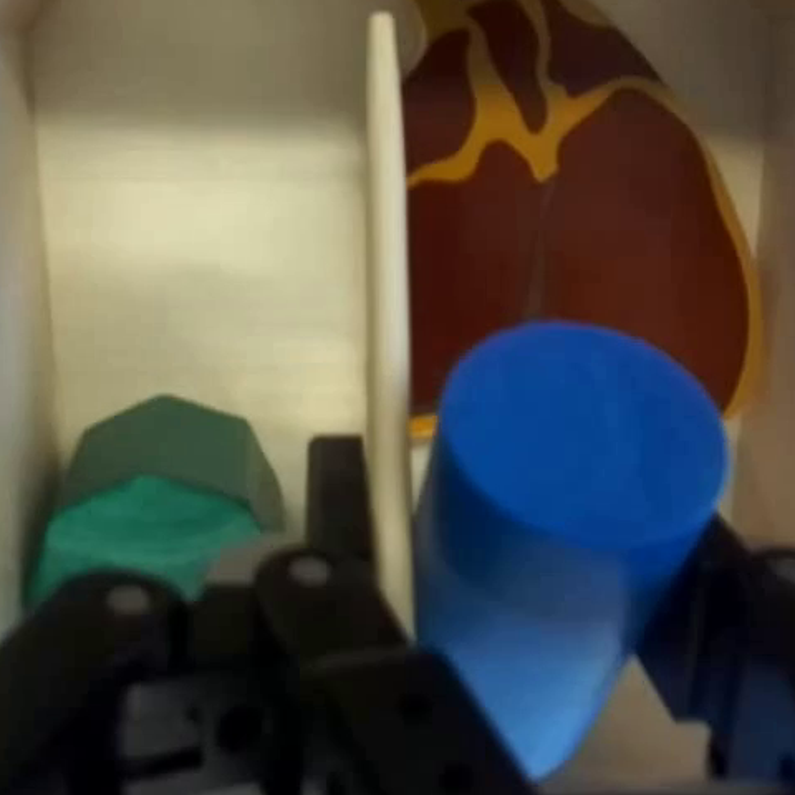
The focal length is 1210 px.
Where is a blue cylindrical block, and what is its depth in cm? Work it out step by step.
Pixel: (573, 481)
Endpoints: (430, 468), (660, 600)
Apparent size = sqrt((660 - 430)**2 + (600 - 468)**2) = 265 px
Physical size ~ 2.9 cm
Depth = focal length * physical size / apparent size = 1210 * 2.9 / 265 = 13.2 cm
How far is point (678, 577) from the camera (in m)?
0.136
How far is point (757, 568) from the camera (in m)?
0.127
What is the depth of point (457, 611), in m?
0.147
